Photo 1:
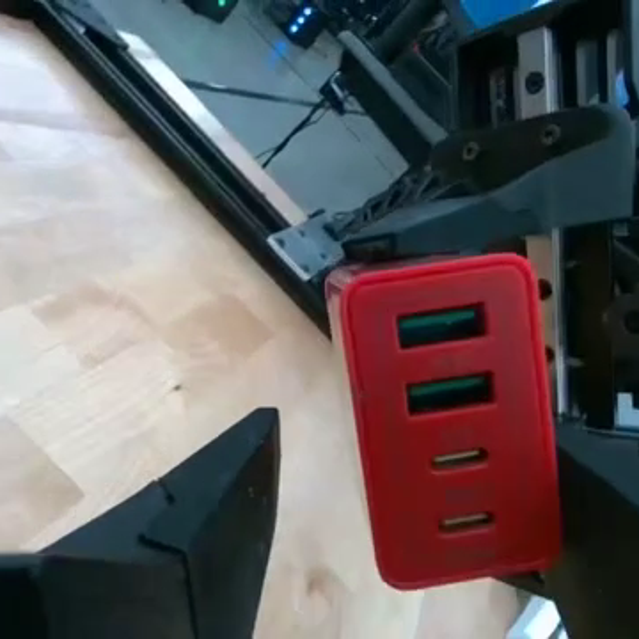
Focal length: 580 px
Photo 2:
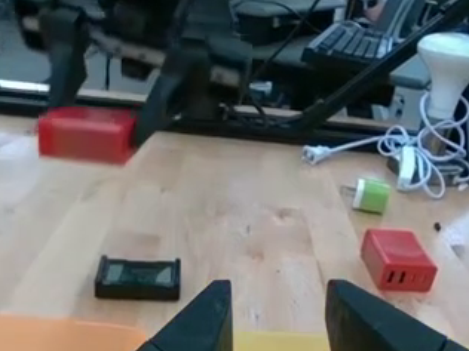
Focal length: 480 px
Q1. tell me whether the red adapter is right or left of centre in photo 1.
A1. right

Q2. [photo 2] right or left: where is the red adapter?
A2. right

